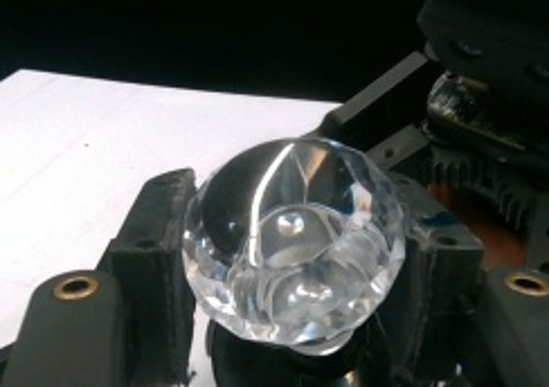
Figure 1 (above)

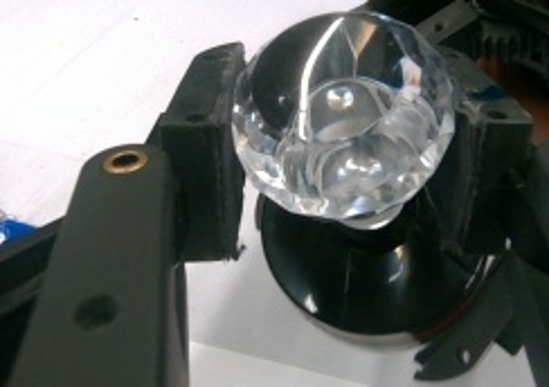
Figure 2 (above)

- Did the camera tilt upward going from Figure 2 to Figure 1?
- Yes.
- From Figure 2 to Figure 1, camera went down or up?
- Up.
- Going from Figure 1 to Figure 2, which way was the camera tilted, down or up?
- Down.
